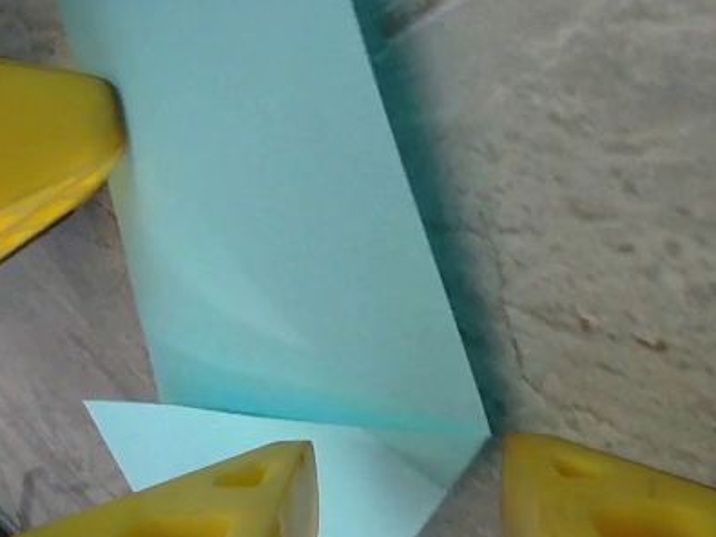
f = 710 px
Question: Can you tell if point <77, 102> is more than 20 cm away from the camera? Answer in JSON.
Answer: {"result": false}

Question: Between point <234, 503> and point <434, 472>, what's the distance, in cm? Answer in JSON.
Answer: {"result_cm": 3.8}

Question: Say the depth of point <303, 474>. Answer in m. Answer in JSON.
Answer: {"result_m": 0.088}

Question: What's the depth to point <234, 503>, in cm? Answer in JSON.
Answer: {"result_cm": 7.6}

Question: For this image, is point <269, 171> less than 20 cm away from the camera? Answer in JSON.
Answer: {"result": true}

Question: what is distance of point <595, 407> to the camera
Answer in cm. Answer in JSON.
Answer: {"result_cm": 8.2}

